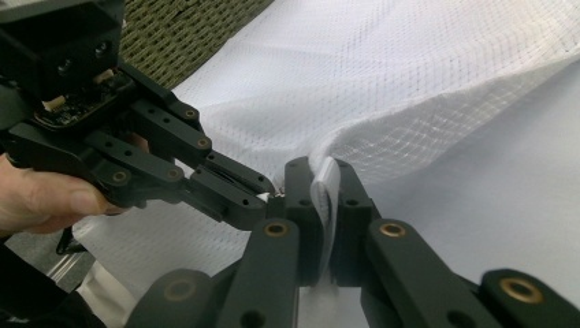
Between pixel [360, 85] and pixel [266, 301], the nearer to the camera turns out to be pixel [266, 301].
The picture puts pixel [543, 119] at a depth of 19.7 cm.
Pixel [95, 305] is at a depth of 35.1 cm.
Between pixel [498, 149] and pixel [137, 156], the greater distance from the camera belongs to pixel [498, 149].
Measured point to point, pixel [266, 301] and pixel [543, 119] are 23.4 cm apart.
